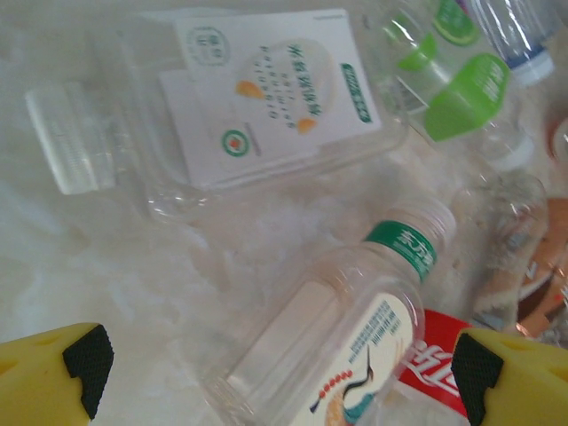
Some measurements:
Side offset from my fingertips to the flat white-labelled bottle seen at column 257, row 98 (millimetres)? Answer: left: 10
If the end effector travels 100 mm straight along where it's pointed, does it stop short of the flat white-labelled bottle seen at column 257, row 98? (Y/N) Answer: N
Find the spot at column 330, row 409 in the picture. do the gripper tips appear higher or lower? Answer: higher
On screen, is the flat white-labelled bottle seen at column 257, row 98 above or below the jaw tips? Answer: above
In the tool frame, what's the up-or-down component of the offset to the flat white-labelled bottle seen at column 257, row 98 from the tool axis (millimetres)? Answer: up: 53
